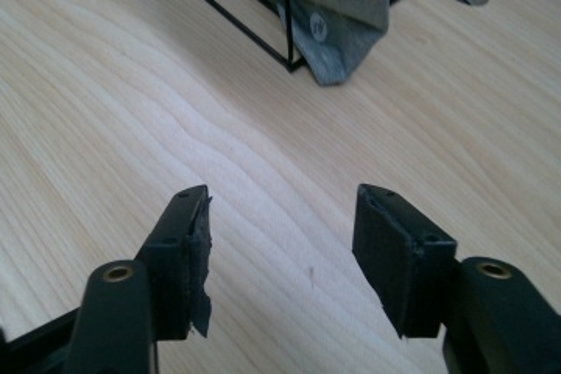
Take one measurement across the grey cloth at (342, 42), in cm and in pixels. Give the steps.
Real size ≈ 4.8 cm
Endpoints: (295, 42), (374, 42)
Apparent size = 374 − 295 = 79 px
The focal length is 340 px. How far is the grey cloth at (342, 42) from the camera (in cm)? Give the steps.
Depth = focal length × real size / apparent size = 340 × 4.8 / 79 = 20.7 cm
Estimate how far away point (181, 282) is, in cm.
7.0
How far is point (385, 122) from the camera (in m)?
0.210
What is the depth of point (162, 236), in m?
0.073
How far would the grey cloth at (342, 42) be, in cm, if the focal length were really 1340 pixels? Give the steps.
Depth = focal length × real size / apparent size = 1340 × 4.8 / 79 = 81.4 cm
